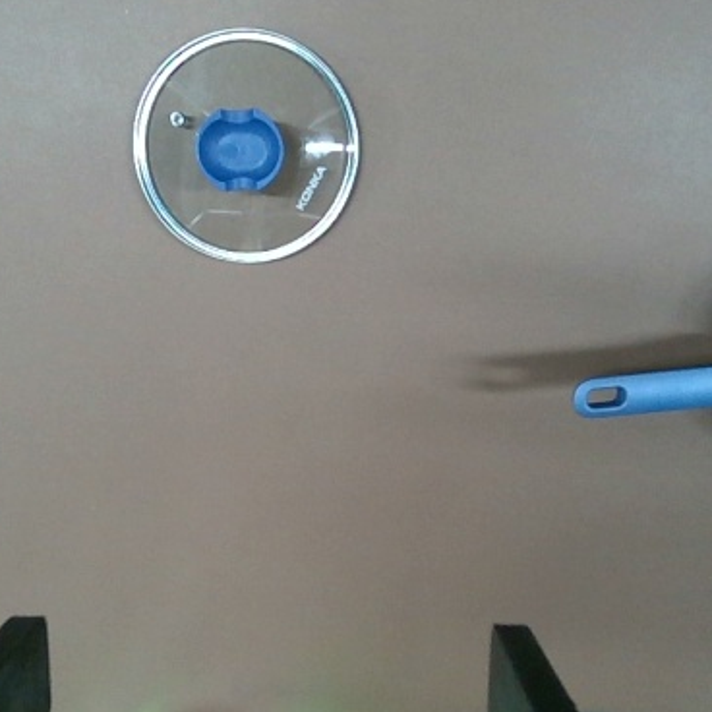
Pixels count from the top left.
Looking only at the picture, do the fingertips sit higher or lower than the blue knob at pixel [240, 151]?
lower

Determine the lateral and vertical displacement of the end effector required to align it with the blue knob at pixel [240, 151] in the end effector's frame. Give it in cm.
4.5 cm to the left, then 19.3 cm up

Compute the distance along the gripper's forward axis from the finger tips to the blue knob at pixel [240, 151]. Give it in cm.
38.3 cm

